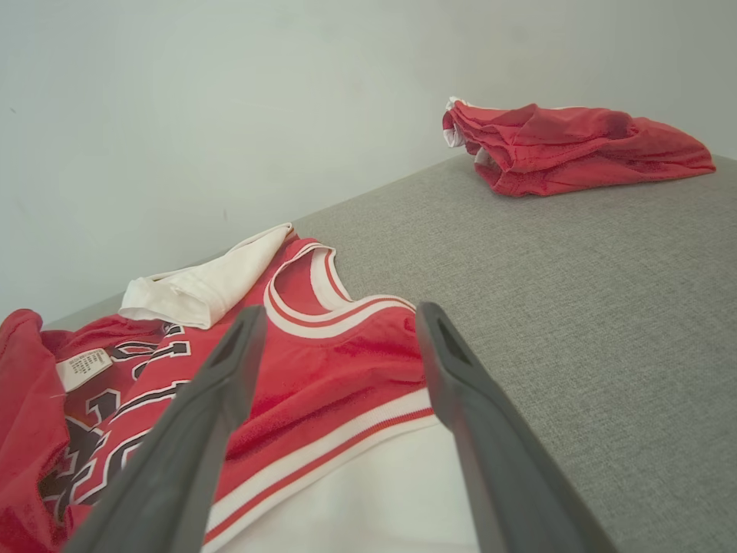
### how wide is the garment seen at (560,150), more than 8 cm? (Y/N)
N.

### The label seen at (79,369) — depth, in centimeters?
About 24.7 cm.

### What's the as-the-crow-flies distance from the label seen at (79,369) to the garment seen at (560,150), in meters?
About 0.374 m.

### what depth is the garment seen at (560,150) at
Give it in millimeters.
About 276 mm.

